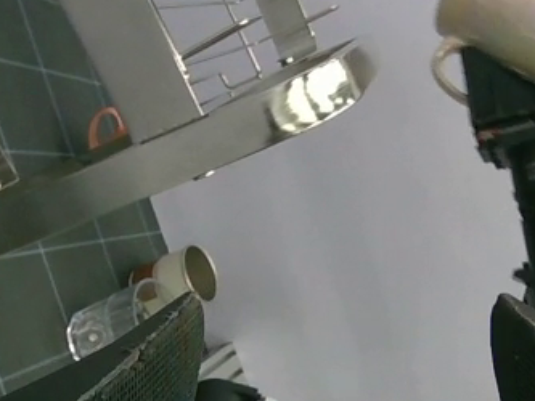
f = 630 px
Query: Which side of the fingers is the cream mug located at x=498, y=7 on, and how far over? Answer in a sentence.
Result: The left-right offset of the cream mug located at x=498, y=7 with respect to the end effector is 11.6 centimetres right.
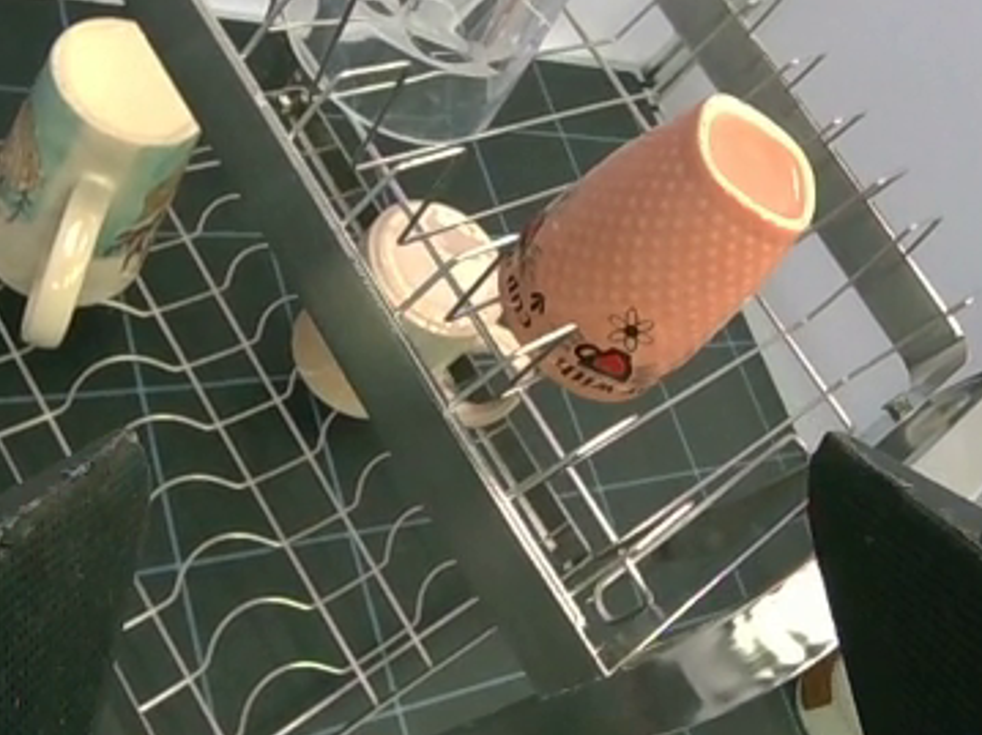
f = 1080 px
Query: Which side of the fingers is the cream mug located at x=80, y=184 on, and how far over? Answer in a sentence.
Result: The left-right offset of the cream mug located at x=80, y=184 with respect to the end effector is 19.0 centimetres left.
